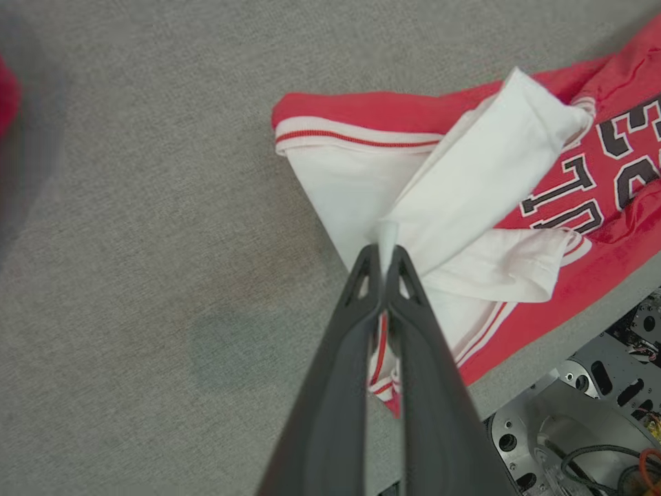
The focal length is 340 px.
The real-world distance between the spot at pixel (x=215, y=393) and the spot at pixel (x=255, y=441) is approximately 0.041 m.
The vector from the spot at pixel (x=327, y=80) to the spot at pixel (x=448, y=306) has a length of 0.160 m.
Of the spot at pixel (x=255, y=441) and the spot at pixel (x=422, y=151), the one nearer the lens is the spot at pixel (x=422, y=151).
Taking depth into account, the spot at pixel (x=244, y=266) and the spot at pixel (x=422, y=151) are 0.121 m apart.
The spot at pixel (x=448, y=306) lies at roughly 0.209 m from the camera.
